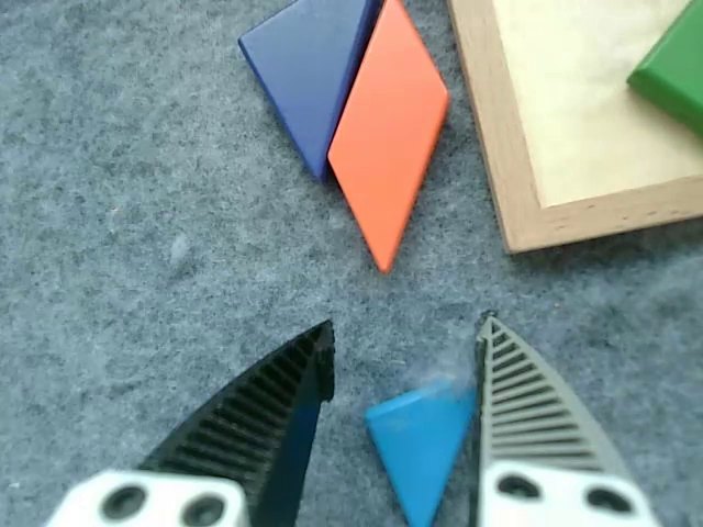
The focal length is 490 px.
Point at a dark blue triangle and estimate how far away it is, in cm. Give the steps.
Pixel: (303, 54)
Endpoints: (246, 57), (349, 89)
Apparent span = sqrt((349 - 246)**2 + (89 - 57)**2) = 108 px
True span ~ 2.9 cm
Depth = focal length * true span / apparent span = 490 * 2.9 / 108 = 13.2 cm
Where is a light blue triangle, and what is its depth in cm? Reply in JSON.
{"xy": [419, 428], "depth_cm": 12.1}
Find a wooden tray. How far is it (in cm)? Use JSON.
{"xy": [587, 161], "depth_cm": 12.3}
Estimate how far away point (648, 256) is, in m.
0.121
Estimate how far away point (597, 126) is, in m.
0.123
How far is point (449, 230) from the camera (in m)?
0.130
